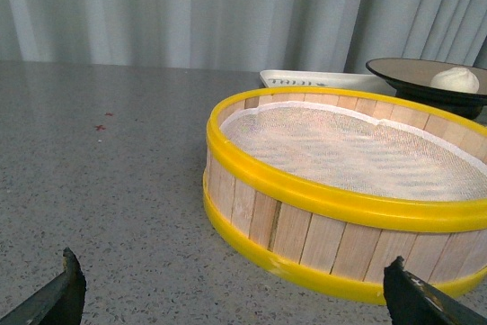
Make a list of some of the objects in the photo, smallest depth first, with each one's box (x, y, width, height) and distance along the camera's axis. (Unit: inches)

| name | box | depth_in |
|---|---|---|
| yellow-rimmed wooden drum | [203, 87, 284, 216] | 7.3 |
| white round object | [430, 67, 50, 27] | 16.4 |
| white tray | [260, 70, 135, 25] | 25.6 |

